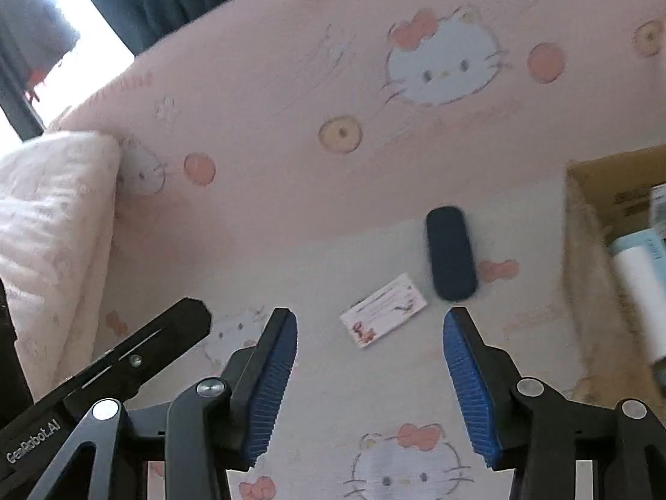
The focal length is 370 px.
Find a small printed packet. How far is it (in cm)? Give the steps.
Location: (380, 313)
Endpoints: (349, 333), (417, 288)
Apparent size = √((417 − 349)² + (333 − 288)²) = 82 px
Real size ≈ 11.4 cm
Distance from the camera = focal length × real size ÷ apparent size = 370 × 11.4 ÷ 82 = 51.4 cm
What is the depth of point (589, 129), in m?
0.510
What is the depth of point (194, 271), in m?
0.718
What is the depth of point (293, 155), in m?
0.575
